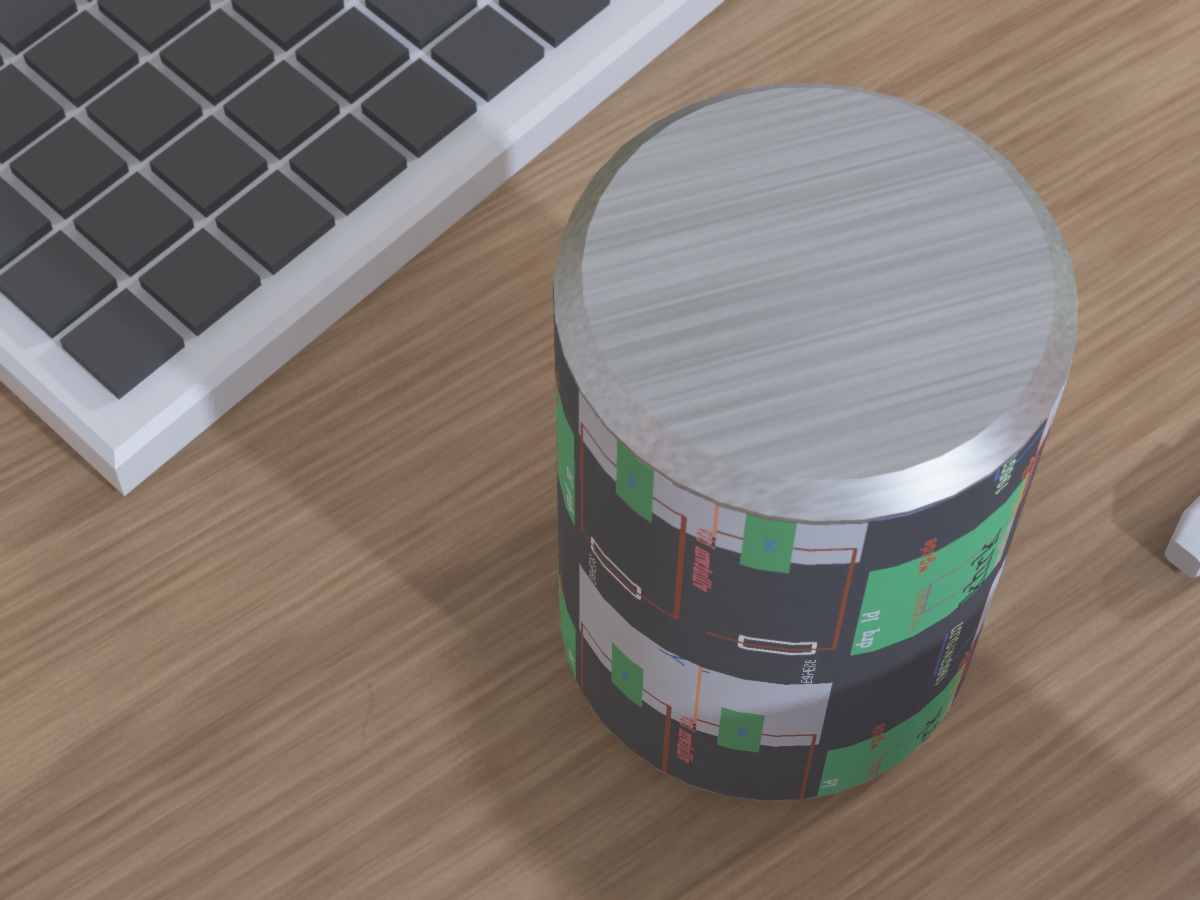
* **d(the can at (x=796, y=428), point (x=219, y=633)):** 15 cm
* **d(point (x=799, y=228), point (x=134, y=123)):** 18 cm
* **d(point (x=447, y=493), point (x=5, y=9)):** 14 cm
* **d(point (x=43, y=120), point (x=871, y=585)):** 21 cm
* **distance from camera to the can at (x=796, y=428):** 32 cm
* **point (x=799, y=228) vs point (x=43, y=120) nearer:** point (x=799, y=228)
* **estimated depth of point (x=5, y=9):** 47 cm
